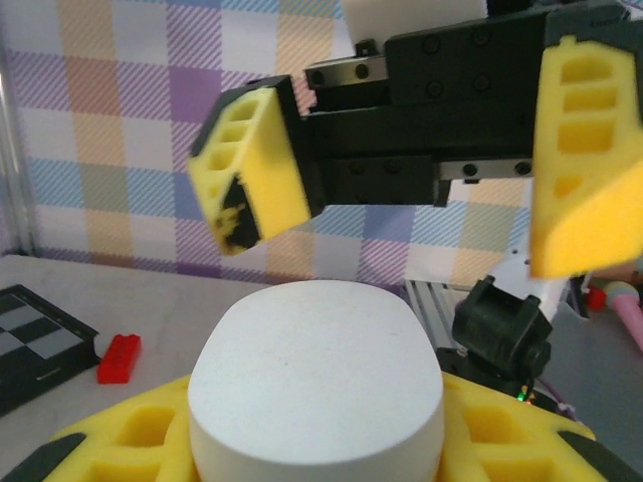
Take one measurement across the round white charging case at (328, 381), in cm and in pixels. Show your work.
Physical size ≈ 3.9 cm
Edges: (190, 381), (442, 381)
Apparent size = 442 - 190 = 252 px
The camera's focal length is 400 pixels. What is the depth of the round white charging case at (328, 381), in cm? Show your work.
Distance = focal length × physical size / apparent size = 400 × 3.9 / 252 = 6.2 cm
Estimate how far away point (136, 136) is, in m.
0.69
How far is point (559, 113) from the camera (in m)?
0.09
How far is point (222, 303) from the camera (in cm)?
61.5
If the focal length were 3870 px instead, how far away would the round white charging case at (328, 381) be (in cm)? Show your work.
Distance = focal length × physical size / apparent size = 3870 × 3.9 / 252 = 59.9 cm
